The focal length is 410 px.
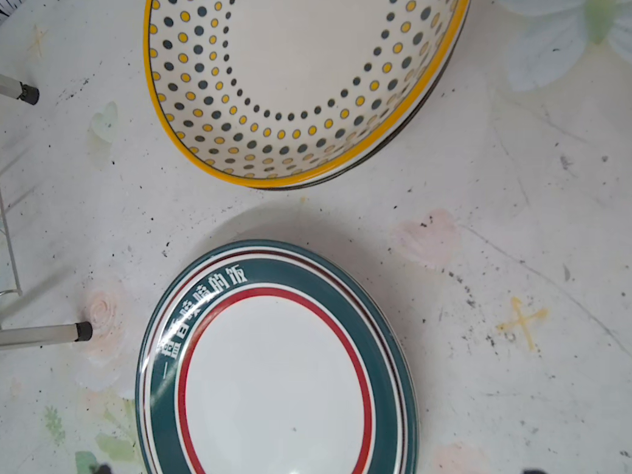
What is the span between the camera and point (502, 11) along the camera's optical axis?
237mm

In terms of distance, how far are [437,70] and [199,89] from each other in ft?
0.532

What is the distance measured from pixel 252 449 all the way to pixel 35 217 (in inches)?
12.04

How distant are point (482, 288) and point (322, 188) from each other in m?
0.115

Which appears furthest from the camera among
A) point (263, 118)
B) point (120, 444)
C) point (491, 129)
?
point (120, 444)

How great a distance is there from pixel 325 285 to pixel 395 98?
0.333ft

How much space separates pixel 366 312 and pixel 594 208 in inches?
5.00

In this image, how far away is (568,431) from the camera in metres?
0.205

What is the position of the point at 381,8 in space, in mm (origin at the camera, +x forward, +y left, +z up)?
(234, -36, 118)

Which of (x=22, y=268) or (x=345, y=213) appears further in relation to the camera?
(x=22, y=268)

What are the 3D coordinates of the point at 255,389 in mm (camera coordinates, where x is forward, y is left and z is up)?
(269, 40, -96)

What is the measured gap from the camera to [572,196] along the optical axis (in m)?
0.214

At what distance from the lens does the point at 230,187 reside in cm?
30.7

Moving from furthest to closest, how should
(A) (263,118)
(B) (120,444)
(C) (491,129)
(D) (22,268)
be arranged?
(D) (22,268) > (B) (120,444) > (A) (263,118) > (C) (491,129)

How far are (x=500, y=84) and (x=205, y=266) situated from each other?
8.12 inches

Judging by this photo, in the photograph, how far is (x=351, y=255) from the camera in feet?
0.865

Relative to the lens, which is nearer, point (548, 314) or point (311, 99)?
point (548, 314)

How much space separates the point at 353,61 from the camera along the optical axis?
238mm

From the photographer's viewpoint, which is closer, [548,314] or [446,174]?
[548,314]

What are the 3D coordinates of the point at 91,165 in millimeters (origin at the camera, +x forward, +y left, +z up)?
(372, 202, 58)

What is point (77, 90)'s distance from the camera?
0.388 metres

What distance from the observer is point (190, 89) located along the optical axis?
0.279 m

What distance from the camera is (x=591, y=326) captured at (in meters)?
0.205
